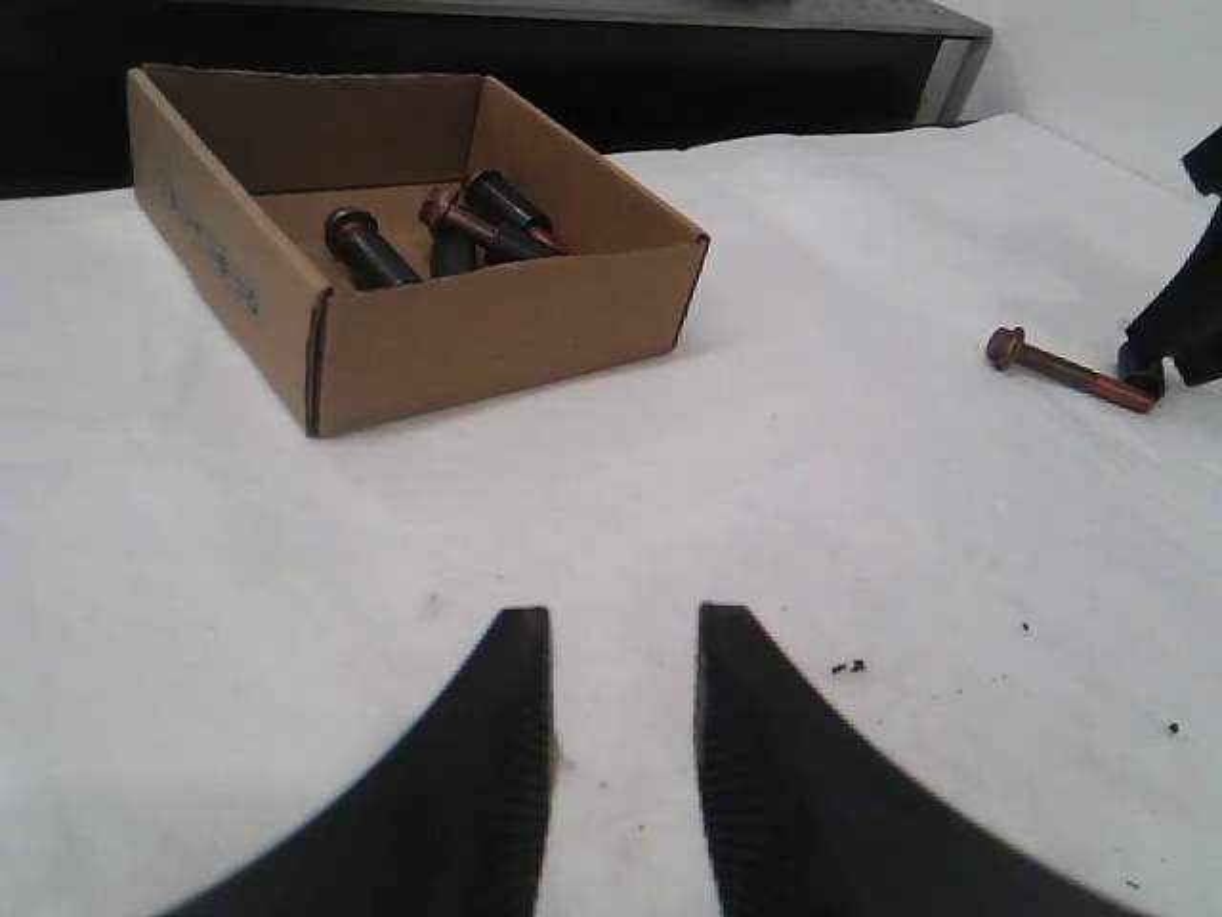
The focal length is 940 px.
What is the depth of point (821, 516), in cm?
30.7
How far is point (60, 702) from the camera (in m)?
0.198
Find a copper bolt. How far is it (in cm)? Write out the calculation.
Location: (1007, 348)
Opposite edges: (988, 342), (1127, 384)
Span in the image = √((1127 - 988)² + (384 - 342)²) = 145 px
Actual span ≈ 6.2 cm
Depth = focal length · actual span / span in the image = 940 · 6.2 / 145 = 40.2 cm
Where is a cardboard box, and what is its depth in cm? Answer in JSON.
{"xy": [243, 157], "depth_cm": 37.1}
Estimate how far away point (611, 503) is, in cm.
28.8
